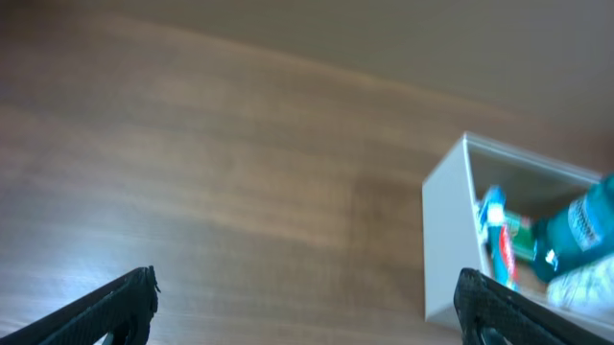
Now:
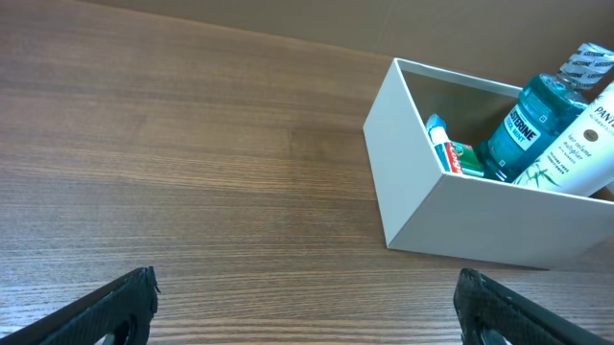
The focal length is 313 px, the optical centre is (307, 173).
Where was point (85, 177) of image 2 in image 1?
[187, 217]
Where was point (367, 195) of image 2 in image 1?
[416, 261]
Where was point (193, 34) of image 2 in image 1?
[277, 68]
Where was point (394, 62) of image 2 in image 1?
[463, 141]
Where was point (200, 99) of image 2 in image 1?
[279, 143]
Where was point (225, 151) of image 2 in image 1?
[296, 202]
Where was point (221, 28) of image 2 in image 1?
[302, 61]
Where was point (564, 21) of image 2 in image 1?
out of view
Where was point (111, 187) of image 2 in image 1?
[205, 229]
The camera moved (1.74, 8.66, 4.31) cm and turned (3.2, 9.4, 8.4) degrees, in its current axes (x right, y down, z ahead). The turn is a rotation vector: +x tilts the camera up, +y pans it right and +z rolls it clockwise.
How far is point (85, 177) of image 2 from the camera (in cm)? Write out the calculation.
Same point in image 1: (187, 217)
Lens distortion: small
With the camera's turn undone = (187, 217) rotated by (-3.2, -9.4, -8.4) degrees = (132, 262)
Parallax in y = 262 - 177 = 85 px
Pixels from centre = 262 - 173 = 89 px
Depth = (focal length * move down - pixels from centre * move ahead) / parallax = (313 * 8.66 - 89 * 4.31) / 85 = (2710.58 - 383.59) / 85 = 2326.99 / 85 = 27.4 cm
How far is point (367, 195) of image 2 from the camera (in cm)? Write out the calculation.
Same point in image 1: (416, 261)
Lens distortion: small
With the camera's turn undone = (416, 261) rotated by (-3.2, -9.4, -8.4) degrees = (375, 263)
Parallax in y = 263 - 195 = 68 px
Pixels from centre = 263 - 173 = 90 px
Depth = (focal length * move down - pixels from centre * move ahead) / parallax = (313 * 8.66 - 90 * 4.31) / 68 = (2710.58 - 387.9) / 68 = 2322.68 / 68 = 34.2 cm
